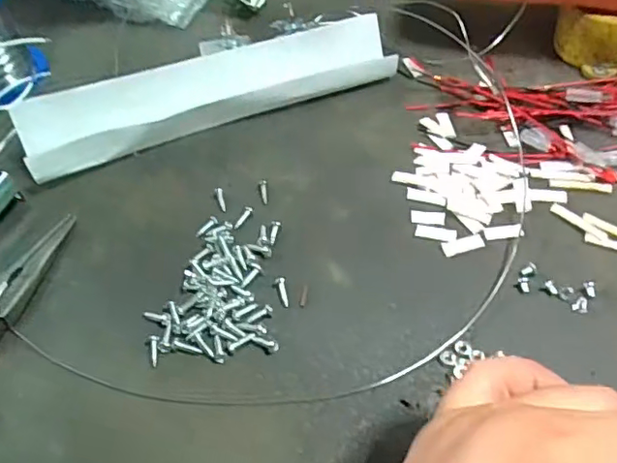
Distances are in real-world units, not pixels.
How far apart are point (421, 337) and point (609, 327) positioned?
3.24 inches

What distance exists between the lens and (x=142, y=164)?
1.131 ft

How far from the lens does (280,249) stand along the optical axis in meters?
0.293

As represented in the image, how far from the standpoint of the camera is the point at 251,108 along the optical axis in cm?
36.4

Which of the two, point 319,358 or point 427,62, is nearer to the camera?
point 319,358

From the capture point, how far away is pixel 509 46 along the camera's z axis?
383 millimetres

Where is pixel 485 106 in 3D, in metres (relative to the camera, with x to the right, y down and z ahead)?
(0.107, -0.076, 0.349)

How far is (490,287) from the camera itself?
0.270 metres

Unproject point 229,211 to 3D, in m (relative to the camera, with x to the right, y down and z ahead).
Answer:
(-0.043, -0.011, 0.311)

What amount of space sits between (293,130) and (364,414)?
0.184 metres

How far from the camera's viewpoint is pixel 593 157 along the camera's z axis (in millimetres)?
308

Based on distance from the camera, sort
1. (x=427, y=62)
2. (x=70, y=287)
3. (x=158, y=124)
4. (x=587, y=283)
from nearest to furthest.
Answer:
(x=587, y=283), (x=70, y=287), (x=158, y=124), (x=427, y=62)

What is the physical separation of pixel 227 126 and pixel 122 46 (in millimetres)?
132

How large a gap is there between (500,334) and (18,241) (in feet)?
0.816

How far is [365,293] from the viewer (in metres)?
0.275

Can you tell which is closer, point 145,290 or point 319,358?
point 319,358

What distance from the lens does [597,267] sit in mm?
273

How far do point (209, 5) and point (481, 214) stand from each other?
0.292m

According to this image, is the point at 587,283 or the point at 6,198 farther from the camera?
the point at 6,198

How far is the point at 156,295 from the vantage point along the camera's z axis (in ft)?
0.931

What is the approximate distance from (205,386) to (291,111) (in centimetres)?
18.8

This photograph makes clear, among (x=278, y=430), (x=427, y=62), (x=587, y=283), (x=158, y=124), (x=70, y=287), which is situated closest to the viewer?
(x=278, y=430)

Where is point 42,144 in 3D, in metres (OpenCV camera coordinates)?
(-0.151, -0.049, 0.329)
